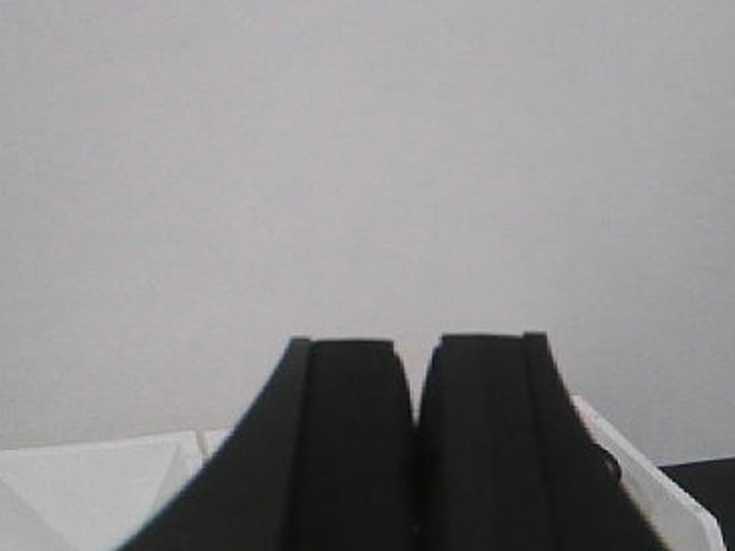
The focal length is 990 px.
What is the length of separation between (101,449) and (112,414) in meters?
0.06

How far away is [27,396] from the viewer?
2.535 feet

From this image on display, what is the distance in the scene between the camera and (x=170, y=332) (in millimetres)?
788

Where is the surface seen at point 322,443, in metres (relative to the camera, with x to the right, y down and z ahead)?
(-0.004, 0.015, 0.096)

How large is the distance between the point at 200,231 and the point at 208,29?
0.15 m

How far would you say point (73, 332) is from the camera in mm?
766

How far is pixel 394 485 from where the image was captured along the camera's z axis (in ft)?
0.30

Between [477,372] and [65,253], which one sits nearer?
[477,372]

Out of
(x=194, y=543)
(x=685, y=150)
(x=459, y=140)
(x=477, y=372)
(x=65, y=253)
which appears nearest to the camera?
(x=194, y=543)

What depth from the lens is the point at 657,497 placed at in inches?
28.57

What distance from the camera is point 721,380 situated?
966 mm

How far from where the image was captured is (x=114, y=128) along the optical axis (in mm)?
724

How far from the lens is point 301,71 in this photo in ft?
2.46

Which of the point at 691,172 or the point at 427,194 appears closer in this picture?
the point at 427,194

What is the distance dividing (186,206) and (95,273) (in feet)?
0.27

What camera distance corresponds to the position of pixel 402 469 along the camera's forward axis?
0.09 m

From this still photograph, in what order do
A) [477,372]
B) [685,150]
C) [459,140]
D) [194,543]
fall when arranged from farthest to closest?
[685,150] > [459,140] > [477,372] > [194,543]

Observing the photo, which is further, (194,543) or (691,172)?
(691,172)

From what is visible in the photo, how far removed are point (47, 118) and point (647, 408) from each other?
23.43 inches

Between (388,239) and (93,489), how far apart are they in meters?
0.28

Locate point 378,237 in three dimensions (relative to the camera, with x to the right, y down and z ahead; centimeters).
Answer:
(0.9, -3.1, 81.2)

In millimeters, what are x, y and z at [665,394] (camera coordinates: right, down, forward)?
(282, 112, 951)

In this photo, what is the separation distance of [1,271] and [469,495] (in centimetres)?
70.3
